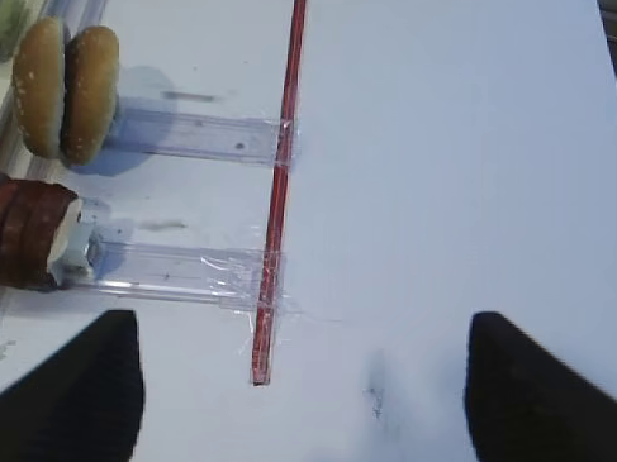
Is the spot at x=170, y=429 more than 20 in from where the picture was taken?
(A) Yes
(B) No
(B) No
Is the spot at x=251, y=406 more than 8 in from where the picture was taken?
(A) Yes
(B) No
(A) Yes
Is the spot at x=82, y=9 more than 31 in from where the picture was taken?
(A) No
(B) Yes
(A) No
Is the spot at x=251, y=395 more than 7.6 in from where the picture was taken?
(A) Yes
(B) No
(A) Yes
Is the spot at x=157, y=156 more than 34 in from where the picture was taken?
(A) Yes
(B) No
(B) No
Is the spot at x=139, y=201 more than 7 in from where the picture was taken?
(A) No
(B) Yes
(B) Yes
